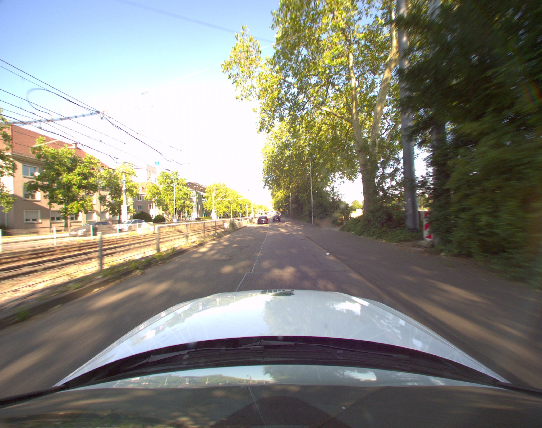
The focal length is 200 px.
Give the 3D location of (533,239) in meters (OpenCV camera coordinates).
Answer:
(4.45, 0.45, 3.49)

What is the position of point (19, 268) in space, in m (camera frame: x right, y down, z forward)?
(-8.82, 1.91, 7.00)

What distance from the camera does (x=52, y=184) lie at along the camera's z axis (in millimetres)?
31188

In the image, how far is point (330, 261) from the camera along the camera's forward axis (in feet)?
21.7

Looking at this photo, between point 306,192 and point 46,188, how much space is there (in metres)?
39.1

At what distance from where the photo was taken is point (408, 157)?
8.97 meters

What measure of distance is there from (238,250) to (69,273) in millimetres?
5335

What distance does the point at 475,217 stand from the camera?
4.42m

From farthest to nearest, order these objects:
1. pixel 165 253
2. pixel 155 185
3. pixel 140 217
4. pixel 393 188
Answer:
pixel 155 185 > pixel 140 217 > pixel 393 188 > pixel 165 253

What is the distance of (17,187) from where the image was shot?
101ft

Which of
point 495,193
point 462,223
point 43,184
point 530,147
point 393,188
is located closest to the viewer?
point 530,147

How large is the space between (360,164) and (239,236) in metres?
9.57

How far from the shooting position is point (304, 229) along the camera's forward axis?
19937 mm

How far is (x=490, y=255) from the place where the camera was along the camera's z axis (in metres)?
4.26

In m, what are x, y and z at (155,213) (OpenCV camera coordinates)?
(-37.81, 0.34, 64.23)

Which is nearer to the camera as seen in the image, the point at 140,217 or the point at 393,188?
the point at 393,188

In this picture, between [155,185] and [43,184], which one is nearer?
[43,184]

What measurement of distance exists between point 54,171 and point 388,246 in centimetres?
4341

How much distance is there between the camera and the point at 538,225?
3.50m

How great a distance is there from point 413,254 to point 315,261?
121 inches

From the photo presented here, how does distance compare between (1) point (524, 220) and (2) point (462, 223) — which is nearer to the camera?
(1) point (524, 220)

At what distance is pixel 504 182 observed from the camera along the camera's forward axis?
150 inches

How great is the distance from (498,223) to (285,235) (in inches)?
508
